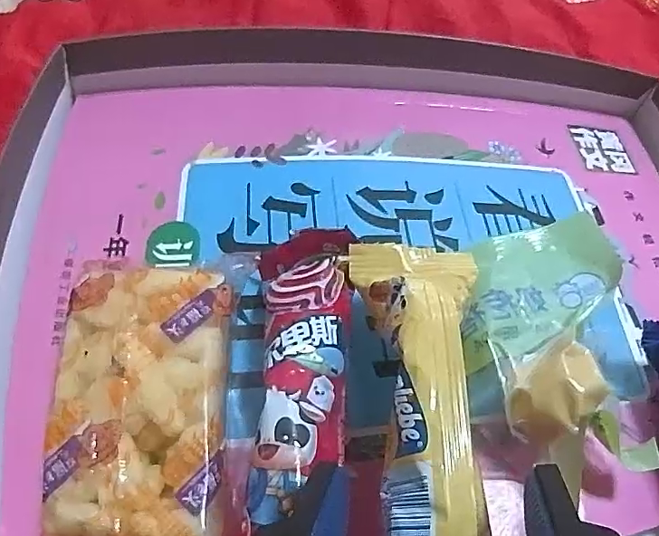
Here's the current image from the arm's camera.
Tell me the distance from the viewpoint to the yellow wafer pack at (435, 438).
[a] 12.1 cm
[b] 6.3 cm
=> a
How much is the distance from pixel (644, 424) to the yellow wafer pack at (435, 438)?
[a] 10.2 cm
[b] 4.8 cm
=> a
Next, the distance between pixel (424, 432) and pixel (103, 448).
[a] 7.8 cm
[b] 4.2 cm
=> a
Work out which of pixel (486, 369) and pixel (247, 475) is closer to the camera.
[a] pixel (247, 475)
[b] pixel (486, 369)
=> a
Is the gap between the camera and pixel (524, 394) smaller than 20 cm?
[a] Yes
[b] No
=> a
